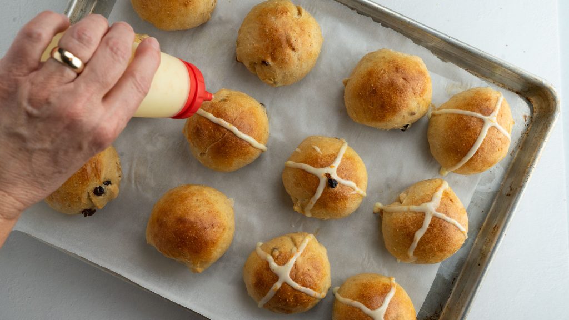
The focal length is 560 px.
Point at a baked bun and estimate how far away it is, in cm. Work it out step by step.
Position in the image: (424, 223)
Edges: (384, 241), (464, 206)
Size in the image = √((464 − 384)² + (241 − 206)²) = 87 px
True size ≈ 7.3 cm
Distance = focal length × true size ÷ size in the image = 560 × 7.3 ÷ 87 = 47.0 cm
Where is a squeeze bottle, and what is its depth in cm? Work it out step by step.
Position in the image: (166, 88)
Edges: (50, 45), (209, 99)
Size in the image = √((209 − 50)² + (99 − 45)²) = 168 px
True size ≈ 11.3 cm
Distance = focal length × true size ÷ size in the image = 560 × 11.3 ÷ 168 = 37.7 cm
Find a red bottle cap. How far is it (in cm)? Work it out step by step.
Position in the image: (194, 93)
Edges: (189, 116), (196, 67)
Size in the image = √((196 − 189)² + (116 − 67)²) = 49 px
True size ≈ 3.5 cm
Distance = focal length × true size ÷ size in the image = 560 × 3.5 ÷ 49 = 40.0 cm
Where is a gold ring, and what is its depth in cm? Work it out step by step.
Position in the image: (68, 59)
Edges: (52, 49), (82, 69)
Size in the image = √((82 − 52)² + (69 − 49)²) = 36 px
True size ≈ 2.0 cm
Distance = focal length × true size ÷ size in the image = 560 × 2.0 ÷ 36 = 31.1 cm
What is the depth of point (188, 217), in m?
0.45
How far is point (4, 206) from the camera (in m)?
0.34
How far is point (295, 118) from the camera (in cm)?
49.8
